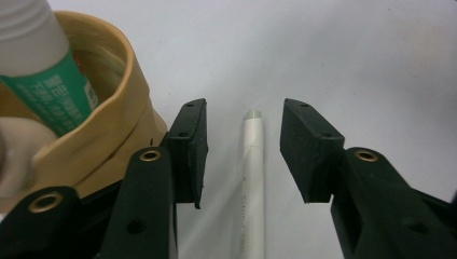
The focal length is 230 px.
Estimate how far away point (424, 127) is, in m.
0.170
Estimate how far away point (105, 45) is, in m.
0.102
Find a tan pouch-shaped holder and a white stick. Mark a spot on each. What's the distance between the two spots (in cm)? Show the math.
Tan pouch-shaped holder: pixel (83, 162), depth ≈ 7.7 cm
White stick: pixel (252, 236), depth ≈ 12.2 cm
Offset across the image ≈ 7.6 cm
Depth offset = 12.2 - 7.7 = 4.5 cm
Straight-line distance = √(offset across the image² + depth offset²) = √(7.6² + 4.5²) = 8.8 cm
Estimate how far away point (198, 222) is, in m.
0.131
